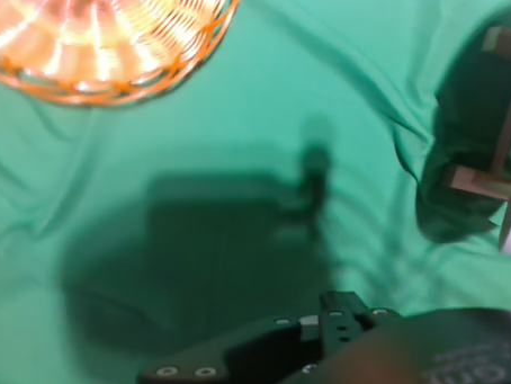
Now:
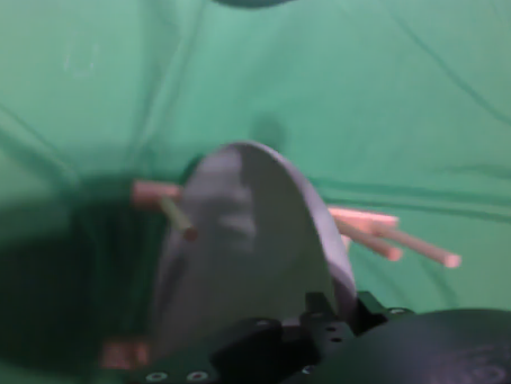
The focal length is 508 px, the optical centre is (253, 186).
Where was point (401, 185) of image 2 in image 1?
out of view
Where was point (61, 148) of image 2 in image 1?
[353, 44]
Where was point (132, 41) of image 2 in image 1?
out of view
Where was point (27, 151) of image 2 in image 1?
[329, 51]
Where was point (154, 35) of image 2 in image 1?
out of view
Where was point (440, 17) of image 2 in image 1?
out of view
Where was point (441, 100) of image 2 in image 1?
out of view
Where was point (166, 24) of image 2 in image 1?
out of view
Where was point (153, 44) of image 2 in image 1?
out of view
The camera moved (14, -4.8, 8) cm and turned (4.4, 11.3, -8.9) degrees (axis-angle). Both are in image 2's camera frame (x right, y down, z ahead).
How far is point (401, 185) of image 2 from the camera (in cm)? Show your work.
In image 1: out of view, so can't triangulate
Estimated depth ≈ 42.4 cm
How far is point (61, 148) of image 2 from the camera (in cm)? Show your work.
In image 1: (353, 44)
Lens distortion: small
With the camera's turn undone = (353, 44) rotated by (-4.4, -11.3, 8.9) degrees = (268, 97)
Parallax in x = 268 − 61 = 207 px
Pixels from centre = 268 − 253 = 15 px
Depth = (focal length × move right − pixels from centre × move ahead) ÷ parallax = (508 × 14 − 15 × 8) ÷ 207 = (7112 − 120) ÷ 207 = 6992 ÷ 207 = 33.8 cm
